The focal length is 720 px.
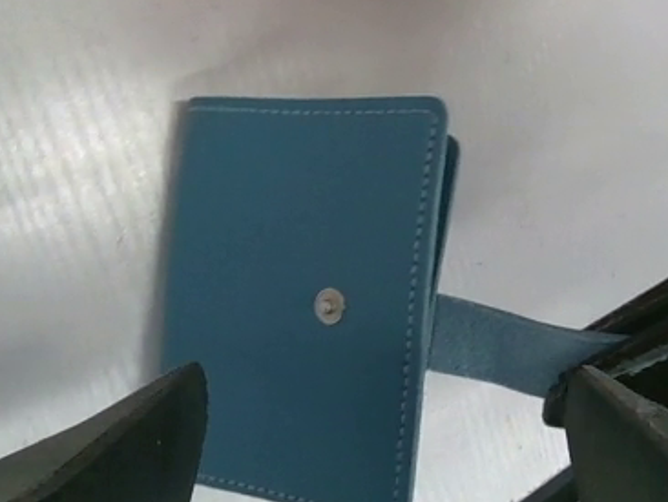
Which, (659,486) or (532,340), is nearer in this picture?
(659,486)

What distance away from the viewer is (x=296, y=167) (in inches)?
7.34

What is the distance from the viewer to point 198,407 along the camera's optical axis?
0.145m

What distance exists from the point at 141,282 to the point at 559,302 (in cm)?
17.0

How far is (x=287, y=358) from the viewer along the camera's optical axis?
0.602 feet

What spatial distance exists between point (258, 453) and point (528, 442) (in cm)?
14.8

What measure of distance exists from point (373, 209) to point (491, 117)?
0.352 ft

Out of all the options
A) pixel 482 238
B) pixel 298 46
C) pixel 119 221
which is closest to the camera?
pixel 119 221

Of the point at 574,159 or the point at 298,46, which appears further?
the point at 574,159

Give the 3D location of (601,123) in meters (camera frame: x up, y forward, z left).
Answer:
(0.053, 0.294, -0.109)

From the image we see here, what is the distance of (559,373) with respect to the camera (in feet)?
0.557

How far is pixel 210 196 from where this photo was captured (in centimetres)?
19.8

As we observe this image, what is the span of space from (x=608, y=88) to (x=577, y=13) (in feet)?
0.112

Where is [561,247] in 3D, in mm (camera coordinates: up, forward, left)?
(1, 288, -91)

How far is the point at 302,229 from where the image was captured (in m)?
0.184

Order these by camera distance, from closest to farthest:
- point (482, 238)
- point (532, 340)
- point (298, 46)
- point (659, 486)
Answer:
point (659, 486) < point (532, 340) < point (298, 46) < point (482, 238)

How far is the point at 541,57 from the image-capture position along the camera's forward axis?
27.4 centimetres

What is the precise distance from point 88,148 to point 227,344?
0.062 m

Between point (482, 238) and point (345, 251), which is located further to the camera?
point (482, 238)

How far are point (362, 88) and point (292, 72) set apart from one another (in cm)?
2.5

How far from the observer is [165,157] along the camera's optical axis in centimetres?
20.4

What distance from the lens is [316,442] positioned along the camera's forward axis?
177 millimetres

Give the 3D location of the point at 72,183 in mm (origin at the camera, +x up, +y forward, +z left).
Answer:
(17, 193, 69)
